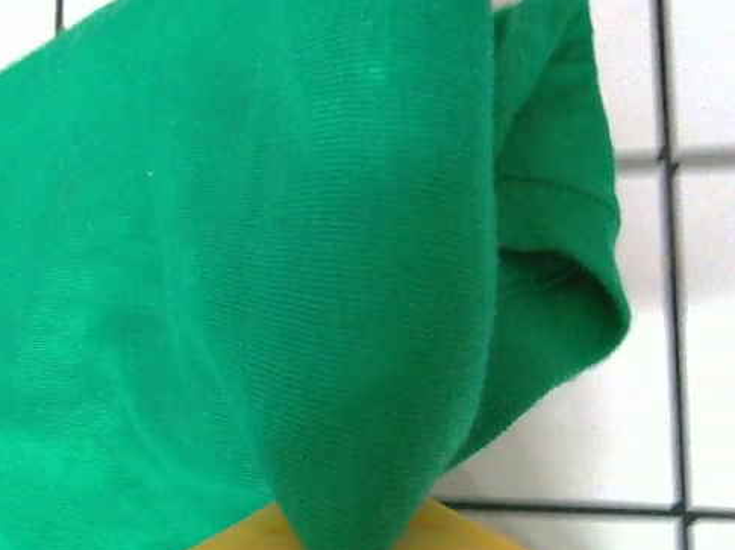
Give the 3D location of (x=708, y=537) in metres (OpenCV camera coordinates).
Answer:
(0.094, 0.072, 0.165)

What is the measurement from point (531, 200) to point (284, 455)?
100 mm

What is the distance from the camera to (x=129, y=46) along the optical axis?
0.598 feet

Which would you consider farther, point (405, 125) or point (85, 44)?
point (85, 44)

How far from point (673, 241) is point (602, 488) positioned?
0.07 m

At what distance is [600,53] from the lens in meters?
0.18

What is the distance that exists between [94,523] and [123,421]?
3.3 centimetres

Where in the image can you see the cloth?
(231,241)

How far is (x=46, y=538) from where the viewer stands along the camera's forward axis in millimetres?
171

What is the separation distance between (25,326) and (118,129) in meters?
0.07

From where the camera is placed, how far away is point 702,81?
180 mm

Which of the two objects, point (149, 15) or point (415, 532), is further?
point (149, 15)

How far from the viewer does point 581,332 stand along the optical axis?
0.15 meters

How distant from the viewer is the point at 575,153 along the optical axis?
0.16m

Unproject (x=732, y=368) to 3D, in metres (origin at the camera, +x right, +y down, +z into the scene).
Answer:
(0.101, 0.026, 0.169)

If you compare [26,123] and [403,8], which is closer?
[403,8]

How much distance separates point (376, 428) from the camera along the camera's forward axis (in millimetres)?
75

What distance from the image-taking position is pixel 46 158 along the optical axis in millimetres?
189
